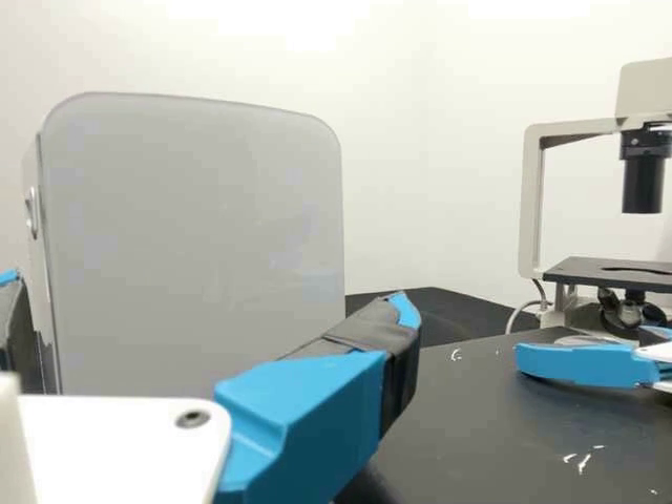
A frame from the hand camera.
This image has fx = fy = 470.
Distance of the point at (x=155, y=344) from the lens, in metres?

Looks like 0.392 m.

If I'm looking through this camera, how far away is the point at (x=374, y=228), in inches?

54.7 in from the camera.

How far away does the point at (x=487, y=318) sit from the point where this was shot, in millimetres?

That's 1164 mm.

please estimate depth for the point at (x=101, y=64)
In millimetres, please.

The camera is 1023 mm from the point at (x=101, y=64).

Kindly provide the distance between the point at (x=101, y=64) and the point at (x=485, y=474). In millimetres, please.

It comes to 1082 mm.

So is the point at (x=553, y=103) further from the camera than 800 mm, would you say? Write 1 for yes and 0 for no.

1

